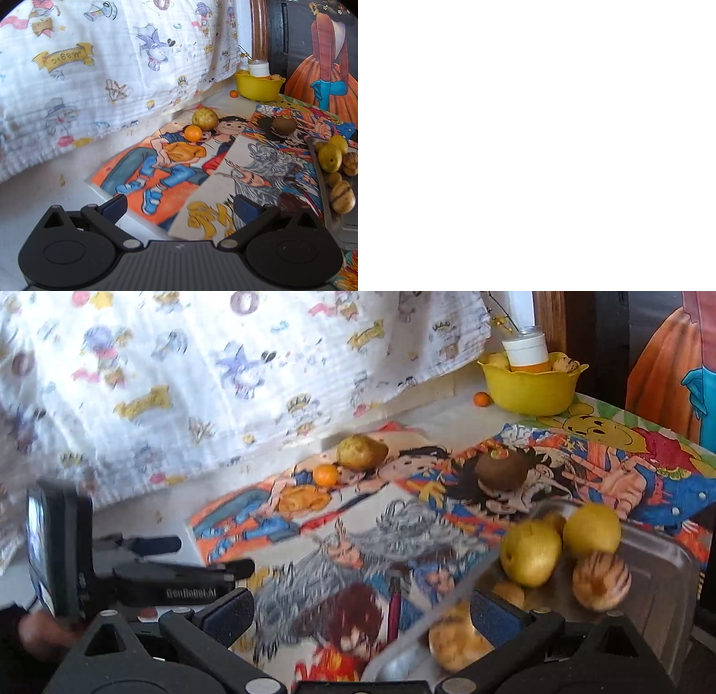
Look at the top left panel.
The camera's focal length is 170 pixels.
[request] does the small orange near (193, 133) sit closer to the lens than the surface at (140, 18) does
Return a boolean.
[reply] False
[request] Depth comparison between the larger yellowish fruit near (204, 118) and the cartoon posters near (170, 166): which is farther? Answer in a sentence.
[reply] Comparing the larger yellowish fruit near (204, 118) with the cartoon posters near (170, 166), the object at greater depth is the larger yellowish fruit.
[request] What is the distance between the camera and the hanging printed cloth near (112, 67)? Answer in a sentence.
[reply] The z-distance from the camera to the hanging printed cloth near (112, 67) is 6.8 inches.
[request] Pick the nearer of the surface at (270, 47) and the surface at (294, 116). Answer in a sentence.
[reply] Of the surface at (270, 47) and the surface at (294, 116), nearest the camera position is the surface at (294, 116).
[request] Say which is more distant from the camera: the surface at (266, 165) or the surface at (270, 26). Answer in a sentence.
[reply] Checking the surface at (266, 165) against the surface at (270, 26), the farther from the camera turns out to be the surface at (270, 26).
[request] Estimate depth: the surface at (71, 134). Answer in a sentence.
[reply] The camera is separated from the surface at (71, 134) by 6.9 inches.
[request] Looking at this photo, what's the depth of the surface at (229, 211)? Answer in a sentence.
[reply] The depth at the surface at (229, 211) is 7.0 inches.
